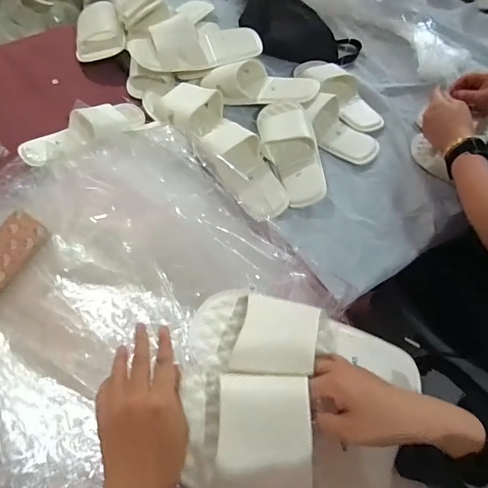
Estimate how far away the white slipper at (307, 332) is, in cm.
44.6
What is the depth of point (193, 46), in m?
0.800
